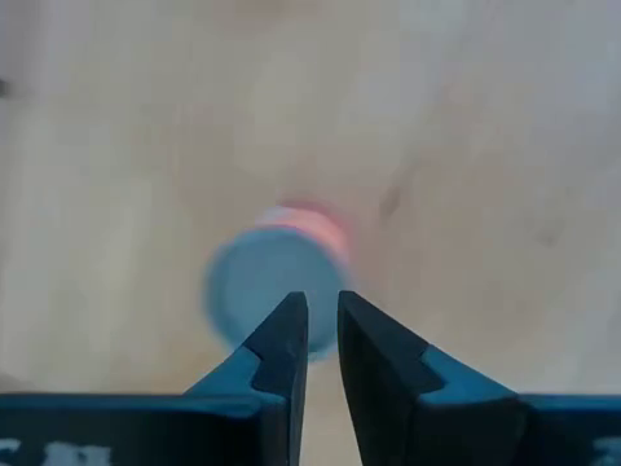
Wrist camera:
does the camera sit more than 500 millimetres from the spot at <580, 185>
No.
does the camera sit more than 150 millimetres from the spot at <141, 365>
Yes.
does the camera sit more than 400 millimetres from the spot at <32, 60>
No.
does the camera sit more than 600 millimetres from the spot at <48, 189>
No.
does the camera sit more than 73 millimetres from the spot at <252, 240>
Yes.
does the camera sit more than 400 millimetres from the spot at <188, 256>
No.
